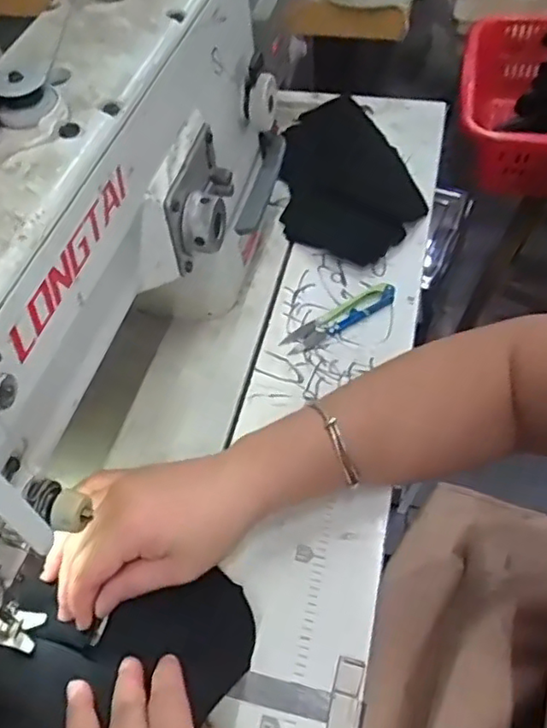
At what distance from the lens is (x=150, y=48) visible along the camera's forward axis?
0.341 metres

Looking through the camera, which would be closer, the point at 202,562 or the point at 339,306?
the point at 202,562

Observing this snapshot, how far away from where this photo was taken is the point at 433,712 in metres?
0.421

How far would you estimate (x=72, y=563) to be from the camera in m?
0.357

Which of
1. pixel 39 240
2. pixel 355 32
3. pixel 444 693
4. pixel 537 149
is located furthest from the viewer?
pixel 537 149

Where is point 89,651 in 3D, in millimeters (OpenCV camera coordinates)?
(-106, 166, 371)

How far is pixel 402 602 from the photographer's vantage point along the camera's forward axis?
544mm

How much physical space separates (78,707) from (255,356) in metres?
0.264

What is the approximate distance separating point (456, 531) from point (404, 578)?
0.210 feet

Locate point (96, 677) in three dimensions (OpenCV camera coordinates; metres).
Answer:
(-0.099, 0.175, 0.358)

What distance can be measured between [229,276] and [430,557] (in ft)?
0.986

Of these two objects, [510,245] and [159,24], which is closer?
[159,24]

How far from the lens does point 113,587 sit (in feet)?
1.209

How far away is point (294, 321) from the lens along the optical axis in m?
0.521

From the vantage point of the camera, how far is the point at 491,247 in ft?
4.382

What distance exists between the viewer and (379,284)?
53.2cm

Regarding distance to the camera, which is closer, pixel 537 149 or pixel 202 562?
pixel 202 562

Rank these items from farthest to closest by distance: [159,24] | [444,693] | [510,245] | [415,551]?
[510,245]
[415,551]
[444,693]
[159,24]

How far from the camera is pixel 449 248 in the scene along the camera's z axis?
1.258 meters

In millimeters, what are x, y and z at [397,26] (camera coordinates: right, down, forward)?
(133, -361, 690)

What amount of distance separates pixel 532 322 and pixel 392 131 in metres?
0.333

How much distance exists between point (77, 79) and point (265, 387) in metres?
0.247

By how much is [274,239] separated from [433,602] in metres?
0.340
